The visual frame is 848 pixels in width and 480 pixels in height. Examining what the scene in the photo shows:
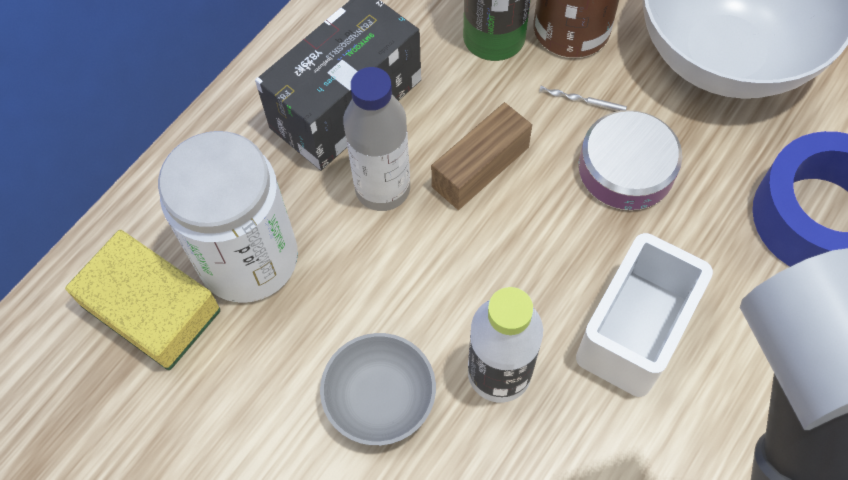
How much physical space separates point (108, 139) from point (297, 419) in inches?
19.88

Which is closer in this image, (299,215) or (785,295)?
(785,295)

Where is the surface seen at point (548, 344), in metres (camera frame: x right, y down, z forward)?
(0.101, 0.085, 0.772)

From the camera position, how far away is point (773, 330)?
1.408 feet

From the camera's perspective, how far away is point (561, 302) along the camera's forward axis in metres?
0.79

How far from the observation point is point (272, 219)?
2.314 ft

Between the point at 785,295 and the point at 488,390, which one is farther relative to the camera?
the point at 488,390

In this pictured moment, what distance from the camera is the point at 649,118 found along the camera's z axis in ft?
2.70

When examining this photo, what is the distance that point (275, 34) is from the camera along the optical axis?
0.91m

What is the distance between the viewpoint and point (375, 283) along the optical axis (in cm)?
79.8

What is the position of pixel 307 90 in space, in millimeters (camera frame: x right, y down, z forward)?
(-97, -125, 791)

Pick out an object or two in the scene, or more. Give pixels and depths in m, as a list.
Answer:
- block [481,155]: 0.804 m
- sponge [144,299]: 0.752 m

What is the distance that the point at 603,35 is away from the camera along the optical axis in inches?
34.39

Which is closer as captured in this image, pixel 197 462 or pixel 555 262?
pixel 197 462

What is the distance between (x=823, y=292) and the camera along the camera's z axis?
41.7 cm

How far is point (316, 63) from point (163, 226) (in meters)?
0.19

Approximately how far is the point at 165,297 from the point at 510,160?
0.32 m

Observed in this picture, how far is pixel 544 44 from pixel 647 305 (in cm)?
27.1
